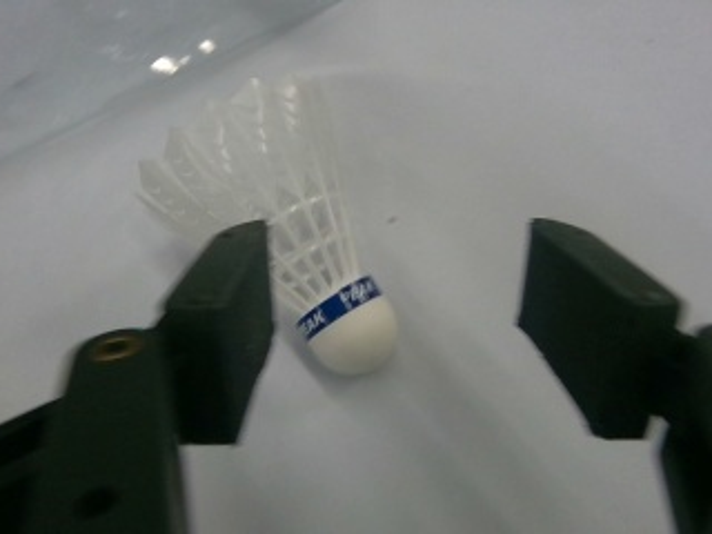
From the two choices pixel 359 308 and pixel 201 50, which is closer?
pixel 359 308

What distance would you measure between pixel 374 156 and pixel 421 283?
5.6 centimetres

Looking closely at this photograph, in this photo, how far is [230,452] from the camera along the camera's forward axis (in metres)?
0.138

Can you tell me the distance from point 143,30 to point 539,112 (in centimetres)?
17.9

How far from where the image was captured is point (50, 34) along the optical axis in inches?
8.68

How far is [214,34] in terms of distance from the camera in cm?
21.9

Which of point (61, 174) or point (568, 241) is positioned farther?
point (61, 174)

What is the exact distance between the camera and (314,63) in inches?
8.28

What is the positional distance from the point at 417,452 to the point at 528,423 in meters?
0.033

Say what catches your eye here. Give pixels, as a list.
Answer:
- shuttlecock (277, 250)

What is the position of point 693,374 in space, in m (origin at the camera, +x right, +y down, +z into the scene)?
(0.048, 0.015, 0.067)

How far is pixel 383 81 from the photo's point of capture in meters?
0.204

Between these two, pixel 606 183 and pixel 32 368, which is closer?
pixel 32 368

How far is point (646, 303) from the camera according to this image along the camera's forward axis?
0.070 m

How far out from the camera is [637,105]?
0.195 metres

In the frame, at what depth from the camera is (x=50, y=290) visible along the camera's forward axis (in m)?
0.163

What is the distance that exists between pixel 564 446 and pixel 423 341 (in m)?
0.049

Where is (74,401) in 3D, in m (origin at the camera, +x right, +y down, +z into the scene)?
(-0.036, 0.017, 0.061)
